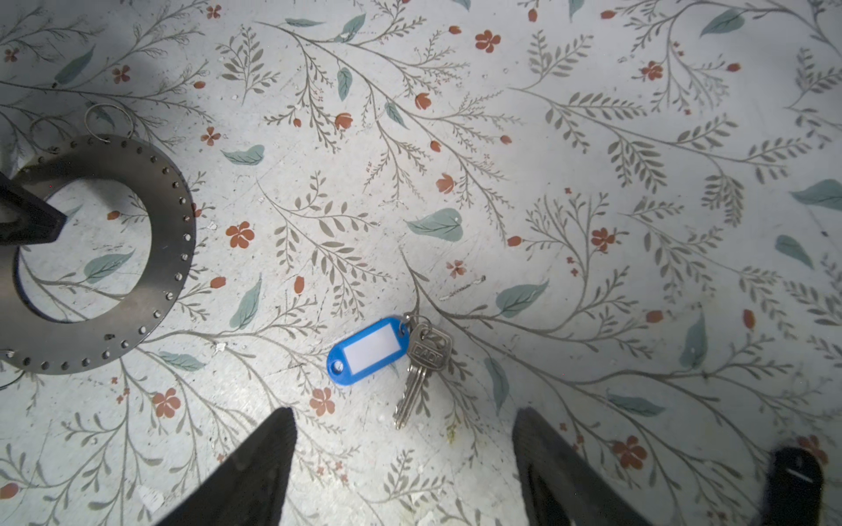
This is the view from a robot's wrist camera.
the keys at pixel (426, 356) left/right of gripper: Right.
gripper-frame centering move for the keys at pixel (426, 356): 0.5 inches right and 1.3 inches down.
